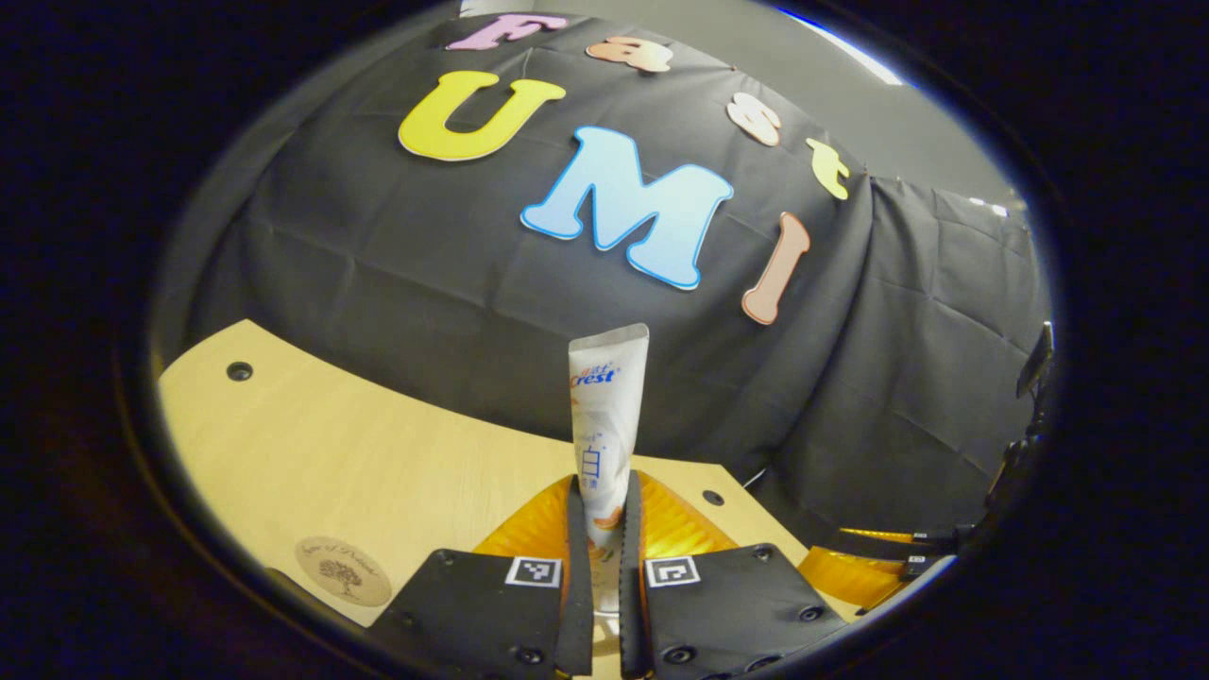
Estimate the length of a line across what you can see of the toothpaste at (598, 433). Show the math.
Actual size: about 2.4 cm
Edges: (573, 430), (635, 438)
Apparent size = sqrt((635 - 573)^2 + (438 - 430)^2) = 63 px
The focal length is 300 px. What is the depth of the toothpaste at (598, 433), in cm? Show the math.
Distance = focal length * actual size / apparent size = 300 * 2.4 / 63 = 11.4 cm
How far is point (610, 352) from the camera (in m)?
0.111
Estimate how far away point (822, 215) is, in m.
0.721
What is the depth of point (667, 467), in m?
0.646
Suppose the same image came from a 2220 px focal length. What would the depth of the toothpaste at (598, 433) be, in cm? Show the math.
Distance = focal length * actual size / apparent size = 2220 * 2.4 / 63 = 84.6 cm
